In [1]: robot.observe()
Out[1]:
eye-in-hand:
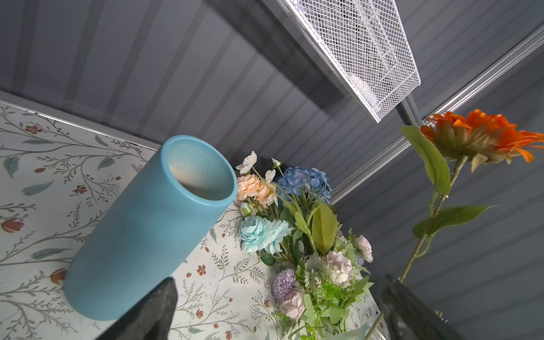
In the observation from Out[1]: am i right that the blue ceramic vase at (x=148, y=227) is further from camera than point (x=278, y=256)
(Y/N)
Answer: N.
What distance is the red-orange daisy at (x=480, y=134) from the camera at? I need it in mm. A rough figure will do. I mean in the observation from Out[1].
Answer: Maybe 189 millimetres.
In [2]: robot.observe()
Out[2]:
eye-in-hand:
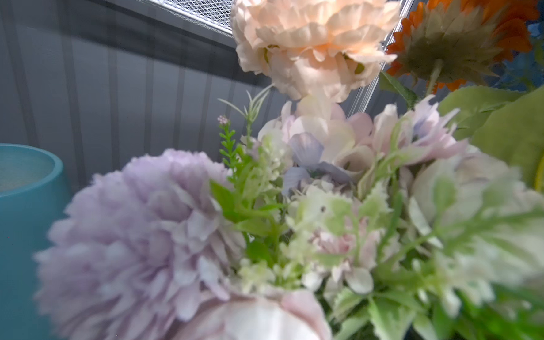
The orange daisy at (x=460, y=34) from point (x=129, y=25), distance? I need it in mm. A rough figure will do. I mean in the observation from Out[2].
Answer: Estimated: 462 millimetres.
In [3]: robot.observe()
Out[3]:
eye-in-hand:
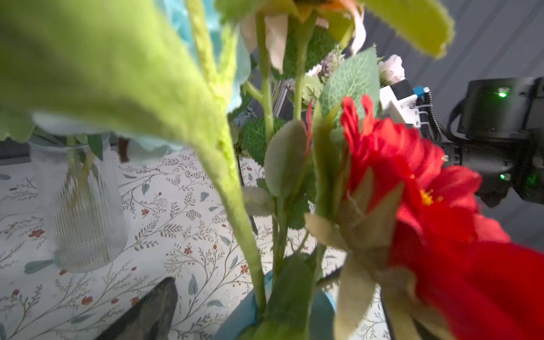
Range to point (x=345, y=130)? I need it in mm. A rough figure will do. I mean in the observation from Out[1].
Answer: Estimated at 655 millimetres.
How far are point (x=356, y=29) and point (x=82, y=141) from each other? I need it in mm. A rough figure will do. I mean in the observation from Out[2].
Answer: About 510 millimetres apart.
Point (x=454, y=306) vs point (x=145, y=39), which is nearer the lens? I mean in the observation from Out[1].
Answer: Point (x=145, y=39), I think.
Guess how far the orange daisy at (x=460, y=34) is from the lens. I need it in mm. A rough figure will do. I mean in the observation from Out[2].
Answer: 161 millimetres.
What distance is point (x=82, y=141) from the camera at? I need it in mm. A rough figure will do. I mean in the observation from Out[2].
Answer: Its depth is about 409 millimetres.
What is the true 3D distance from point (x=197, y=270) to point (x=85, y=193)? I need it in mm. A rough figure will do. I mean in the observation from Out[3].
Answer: That's roughly 194 millimetres.
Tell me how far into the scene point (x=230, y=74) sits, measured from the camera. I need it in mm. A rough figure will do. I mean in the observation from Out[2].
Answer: Maybe 483 millimetres.
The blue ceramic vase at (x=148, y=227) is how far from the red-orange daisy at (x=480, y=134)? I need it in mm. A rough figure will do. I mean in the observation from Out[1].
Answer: Approximately 302 millimetres.
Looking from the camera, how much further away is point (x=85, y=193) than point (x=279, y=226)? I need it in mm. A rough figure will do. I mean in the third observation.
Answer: It's 135 millimetres farther away.
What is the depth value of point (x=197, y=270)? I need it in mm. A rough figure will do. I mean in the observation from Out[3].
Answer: It's 357 millimetres away.
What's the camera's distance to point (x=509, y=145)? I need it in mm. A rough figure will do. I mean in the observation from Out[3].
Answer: Around 222 millimetres.
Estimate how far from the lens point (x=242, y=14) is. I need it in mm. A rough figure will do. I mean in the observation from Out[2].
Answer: 117 millimetres, roughly.
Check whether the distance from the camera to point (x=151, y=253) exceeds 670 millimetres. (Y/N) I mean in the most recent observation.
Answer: N.
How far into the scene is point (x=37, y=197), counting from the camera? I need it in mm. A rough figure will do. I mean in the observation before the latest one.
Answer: I'd say 153 millimetres.
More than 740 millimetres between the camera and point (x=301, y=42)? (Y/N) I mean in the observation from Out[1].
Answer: N.
